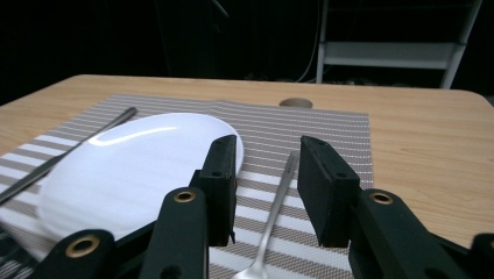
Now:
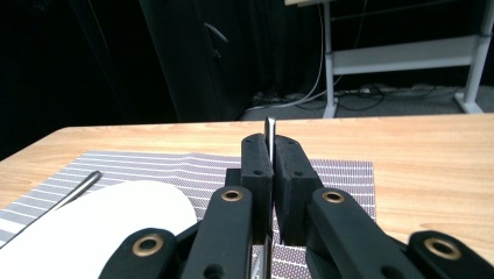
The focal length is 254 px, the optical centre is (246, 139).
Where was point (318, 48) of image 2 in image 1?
[312, 36]
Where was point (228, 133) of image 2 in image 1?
[248, 88]
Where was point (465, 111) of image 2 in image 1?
hidden
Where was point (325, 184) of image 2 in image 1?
[333, 125]
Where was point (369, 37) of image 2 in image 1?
[361, 32]
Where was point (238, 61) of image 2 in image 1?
[234, 39]
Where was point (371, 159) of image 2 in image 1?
[367, 112]
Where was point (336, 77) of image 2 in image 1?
[326, 66]
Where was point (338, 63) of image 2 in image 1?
[330, 53]
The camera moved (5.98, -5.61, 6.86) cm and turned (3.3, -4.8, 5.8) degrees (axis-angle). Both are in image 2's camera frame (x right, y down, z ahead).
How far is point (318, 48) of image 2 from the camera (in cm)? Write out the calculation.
Same point in image 1: (312, 36)
Lens distortion: small
Without the rotation = (312, 36) rotated by (-3.3, 4.8, -5.8) degrees = (323, 43)
Parallax in x = 323 - 318 = 5 px, too small to triangulate
Depth: about 172.3 cm
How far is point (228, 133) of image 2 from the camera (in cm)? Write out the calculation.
Same point in image 1: (248, 88)
Lens distortion: small
Without the rotation = (248, 88) rotated by (-3.3, 4.8, -5.8) degrees = (265, 102)
Parallax in x = 265 - 228 = 37 px
Pixels from centre = 265 - 246 = 19 px
Depth = (focal length * move right - pixels from centre * move ahead) / parallax = (254 * 5.98 - 19 * 6.86) / 37 = (1518.92 - 130.34) / 37 = 1388.58 / 37 = 37.5 cm
